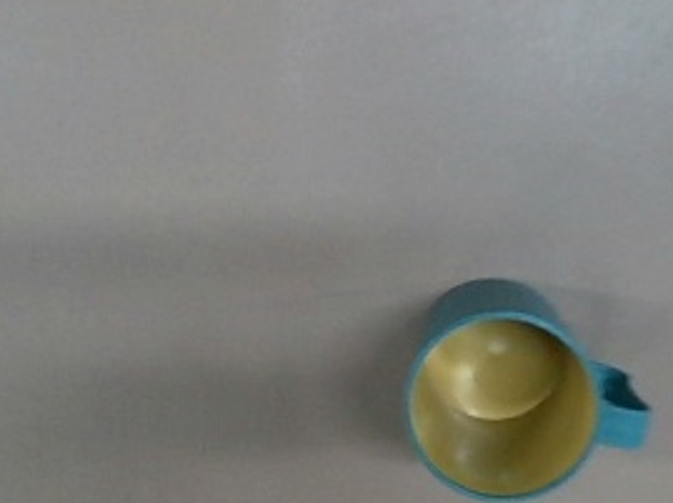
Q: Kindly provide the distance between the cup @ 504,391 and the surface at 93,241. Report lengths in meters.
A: 0.224m
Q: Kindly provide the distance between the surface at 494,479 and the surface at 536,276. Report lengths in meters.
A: 0.109m
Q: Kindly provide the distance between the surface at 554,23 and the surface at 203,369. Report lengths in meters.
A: 0.250m
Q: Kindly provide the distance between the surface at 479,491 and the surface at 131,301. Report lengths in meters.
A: 0.209m
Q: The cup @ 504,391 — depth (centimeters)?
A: 48.8cm
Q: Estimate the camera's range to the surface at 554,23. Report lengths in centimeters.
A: 46.0cm
